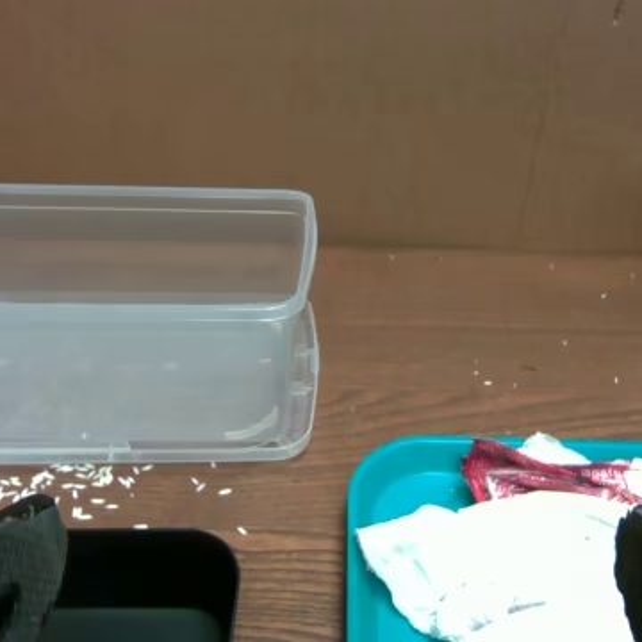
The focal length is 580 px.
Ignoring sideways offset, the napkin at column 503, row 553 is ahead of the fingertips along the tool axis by 4.5 in.
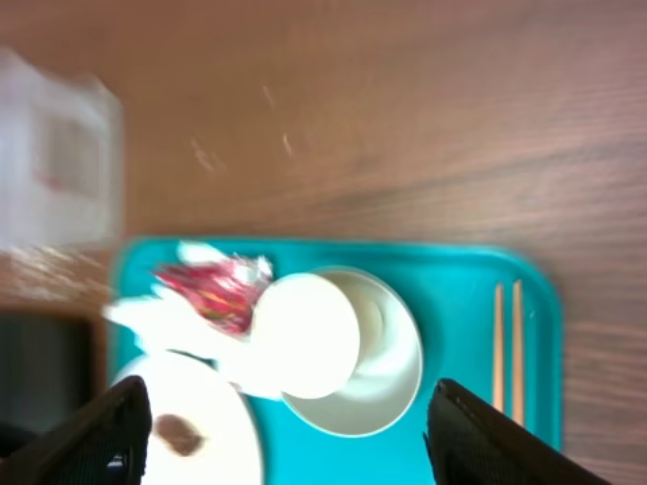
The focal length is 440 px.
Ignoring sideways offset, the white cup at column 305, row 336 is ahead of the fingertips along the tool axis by 5.9 in.
